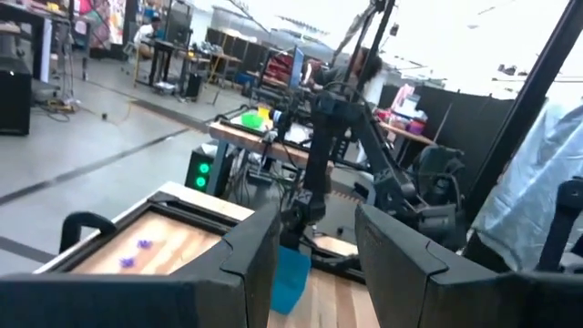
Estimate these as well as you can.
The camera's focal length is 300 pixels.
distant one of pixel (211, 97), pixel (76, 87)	pixel (211, 97)
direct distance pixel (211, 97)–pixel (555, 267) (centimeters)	590.5
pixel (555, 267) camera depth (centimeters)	65.3
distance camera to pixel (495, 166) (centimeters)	63.3
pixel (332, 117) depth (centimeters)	65.5
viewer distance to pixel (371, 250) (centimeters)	8.8
